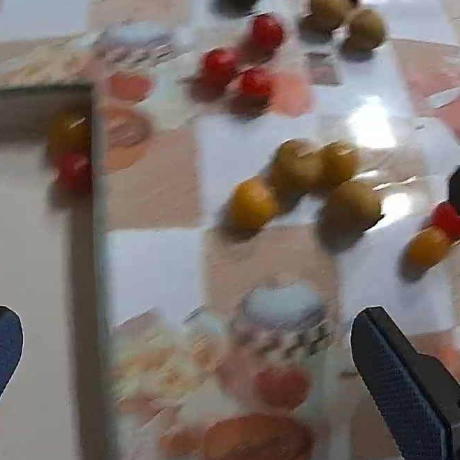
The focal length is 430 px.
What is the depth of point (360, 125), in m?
0.233
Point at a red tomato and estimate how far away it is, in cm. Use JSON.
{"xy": [75, 170], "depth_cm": 20.1}
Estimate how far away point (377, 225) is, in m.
0.212
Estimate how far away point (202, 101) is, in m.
0.237
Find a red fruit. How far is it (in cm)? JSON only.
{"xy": [266, 32], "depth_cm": 23.5}
